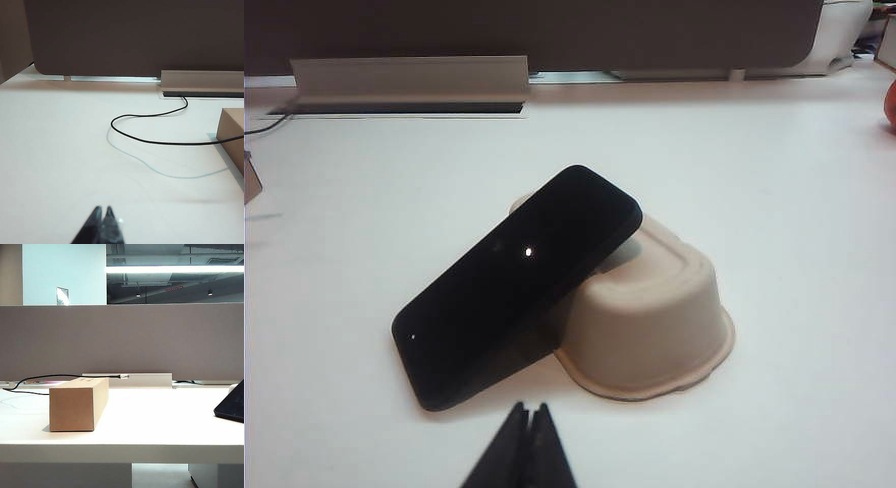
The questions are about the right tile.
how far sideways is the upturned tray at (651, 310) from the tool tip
4.6 centimetres right to line up with the upturned tray at (651, 310).
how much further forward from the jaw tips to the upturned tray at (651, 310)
12.6 centimetres along the approach axis.
